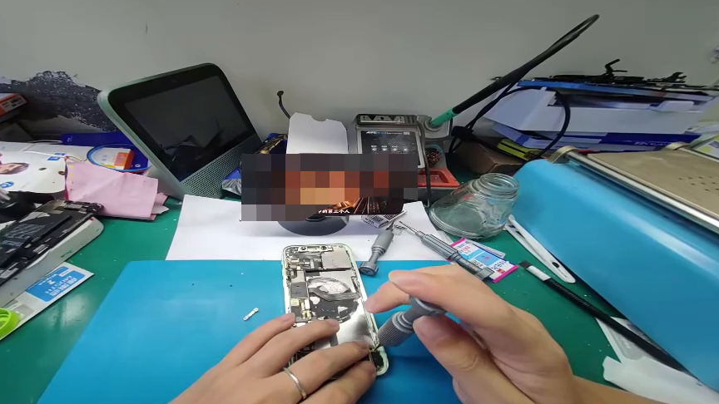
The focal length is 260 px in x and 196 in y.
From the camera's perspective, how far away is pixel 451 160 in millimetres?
544

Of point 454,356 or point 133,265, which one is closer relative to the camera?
point 454,356

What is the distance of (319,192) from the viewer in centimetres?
28.2

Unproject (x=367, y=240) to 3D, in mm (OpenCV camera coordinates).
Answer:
(7, 57, 301)

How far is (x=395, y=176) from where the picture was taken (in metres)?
0.309

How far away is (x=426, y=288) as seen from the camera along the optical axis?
12.0 centimetres

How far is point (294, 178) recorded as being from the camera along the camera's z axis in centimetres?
27.9

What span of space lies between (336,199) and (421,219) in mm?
121

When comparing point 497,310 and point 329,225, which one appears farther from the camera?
point 329,225

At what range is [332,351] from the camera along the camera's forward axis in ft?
0.517

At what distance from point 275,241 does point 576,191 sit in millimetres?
302

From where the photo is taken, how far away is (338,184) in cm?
29.0

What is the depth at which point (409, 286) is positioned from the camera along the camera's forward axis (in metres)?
0.120

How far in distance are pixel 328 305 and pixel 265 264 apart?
7.9cm

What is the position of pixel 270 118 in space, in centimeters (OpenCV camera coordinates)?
(-14.5, -18.0, 42.1)

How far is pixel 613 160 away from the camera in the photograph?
1.047 feet

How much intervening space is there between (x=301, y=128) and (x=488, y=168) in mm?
278

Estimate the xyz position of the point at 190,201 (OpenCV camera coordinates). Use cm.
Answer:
(-19.2, -0.2, 26.7)

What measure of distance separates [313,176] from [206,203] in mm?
131

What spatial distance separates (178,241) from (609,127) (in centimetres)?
55.8

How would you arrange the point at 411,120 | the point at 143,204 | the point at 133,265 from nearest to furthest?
the point at 133,265 < the point at 143,204 < the point at 411,120

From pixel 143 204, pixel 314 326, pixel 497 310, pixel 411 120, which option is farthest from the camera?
pixel 411 120
